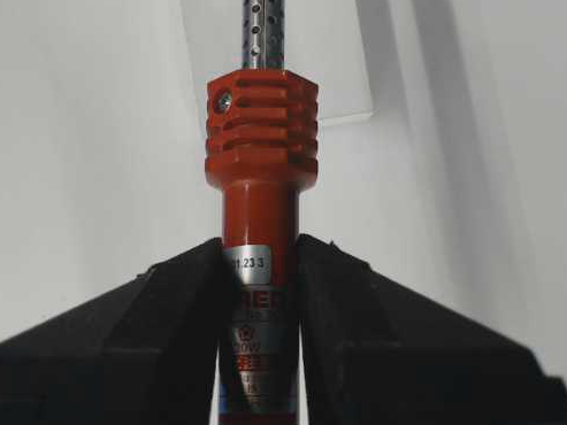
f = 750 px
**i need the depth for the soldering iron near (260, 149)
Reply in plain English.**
The camera is 15.1 cm from the soldering iron near (260, 149).

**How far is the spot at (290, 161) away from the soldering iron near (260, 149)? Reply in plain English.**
I'd say 0.6 cm.

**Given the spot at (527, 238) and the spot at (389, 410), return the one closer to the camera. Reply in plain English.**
The spot at (389, 410) is the nearer one.

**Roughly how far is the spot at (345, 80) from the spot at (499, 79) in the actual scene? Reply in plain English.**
Close to 6.0 cm.

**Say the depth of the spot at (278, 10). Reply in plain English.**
That's 16.1 cm.

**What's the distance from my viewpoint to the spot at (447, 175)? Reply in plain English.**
That's 25.7 cm.

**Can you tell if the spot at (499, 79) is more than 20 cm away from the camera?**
Yes.

